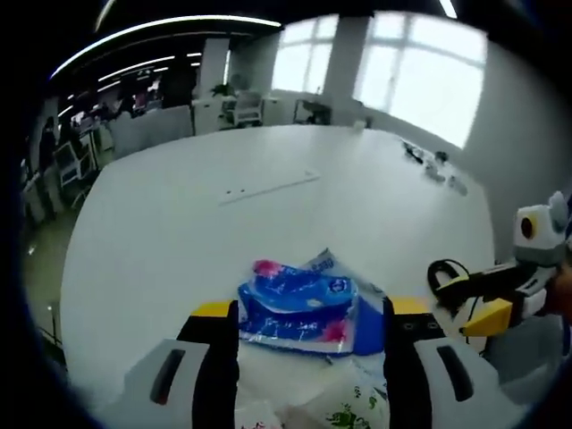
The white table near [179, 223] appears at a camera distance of 30 cm.
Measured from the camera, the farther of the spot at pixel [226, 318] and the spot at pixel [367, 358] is the spot at pixel [367, 358].
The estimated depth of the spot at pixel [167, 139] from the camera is 67 cm.
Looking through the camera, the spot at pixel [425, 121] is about 175 cm away.
